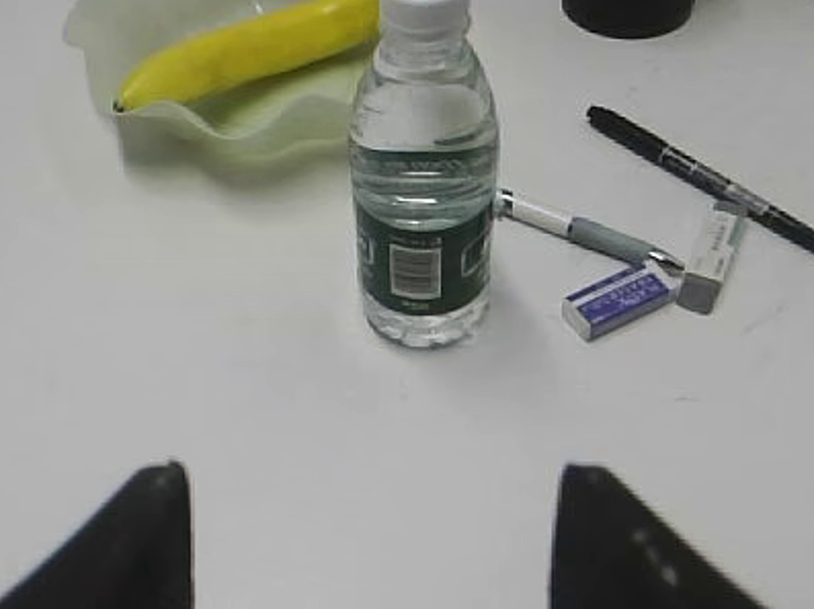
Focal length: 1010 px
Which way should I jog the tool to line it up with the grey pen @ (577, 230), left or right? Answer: Right.
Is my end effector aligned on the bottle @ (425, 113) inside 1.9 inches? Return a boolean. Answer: True
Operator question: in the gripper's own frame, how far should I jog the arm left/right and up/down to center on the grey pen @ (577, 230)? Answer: 10.5 centimeters to the right; 8.1 centimeters down.
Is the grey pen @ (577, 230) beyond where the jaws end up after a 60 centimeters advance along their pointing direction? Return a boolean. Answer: False
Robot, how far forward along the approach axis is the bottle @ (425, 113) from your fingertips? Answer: 25.7 centimeters.
